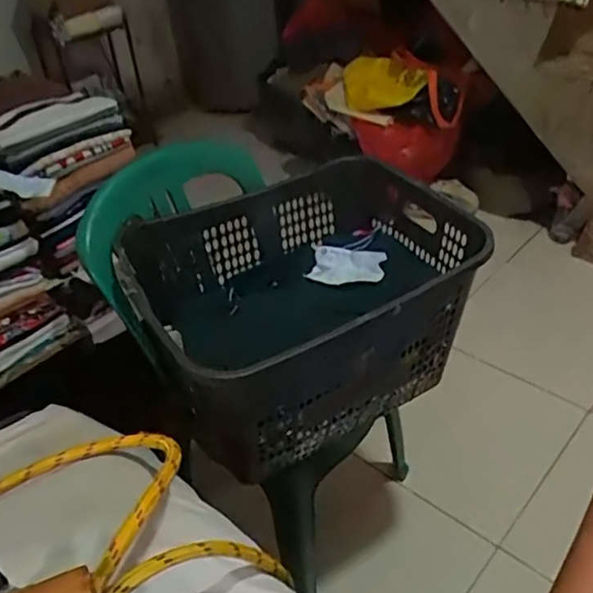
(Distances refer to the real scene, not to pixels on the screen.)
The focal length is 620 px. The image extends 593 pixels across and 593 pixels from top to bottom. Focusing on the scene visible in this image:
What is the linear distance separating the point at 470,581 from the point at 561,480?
320 mm

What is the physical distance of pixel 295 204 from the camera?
49.35 inches

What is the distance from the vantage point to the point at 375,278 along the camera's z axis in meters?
1.161

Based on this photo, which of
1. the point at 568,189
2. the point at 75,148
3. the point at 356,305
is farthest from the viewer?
the point at 568,189

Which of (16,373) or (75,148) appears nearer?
(16,373)

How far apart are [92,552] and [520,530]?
1.070m

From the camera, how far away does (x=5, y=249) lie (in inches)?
39.40

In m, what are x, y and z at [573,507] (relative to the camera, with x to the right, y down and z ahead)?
(0.616, 0.469, 1.363)

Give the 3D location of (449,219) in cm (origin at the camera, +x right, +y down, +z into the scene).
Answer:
(27.7, -13.9, 111.0)

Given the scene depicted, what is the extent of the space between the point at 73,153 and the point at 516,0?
5.105ft

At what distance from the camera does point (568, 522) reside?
1.351 metres

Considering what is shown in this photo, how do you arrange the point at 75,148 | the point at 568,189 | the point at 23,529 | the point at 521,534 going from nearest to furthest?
the point at 23,529, the point at 75,148, the point at 521,534, the point at 568,189

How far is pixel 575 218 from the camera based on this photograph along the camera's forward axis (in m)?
2.259

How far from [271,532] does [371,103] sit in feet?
5.076

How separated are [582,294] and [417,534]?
1327 millimetres

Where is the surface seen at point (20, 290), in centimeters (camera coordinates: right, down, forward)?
(-46.1, -1.1, 103.6)

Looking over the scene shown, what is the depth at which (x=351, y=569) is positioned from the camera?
1325mm

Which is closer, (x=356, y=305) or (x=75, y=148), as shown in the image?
(x=356, y=305)

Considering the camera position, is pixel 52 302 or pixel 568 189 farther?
pixel 568 189

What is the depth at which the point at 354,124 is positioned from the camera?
232.5 centimetres

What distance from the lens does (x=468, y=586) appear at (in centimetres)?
130.1

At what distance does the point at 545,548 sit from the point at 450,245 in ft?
2.363

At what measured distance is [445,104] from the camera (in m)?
2.296
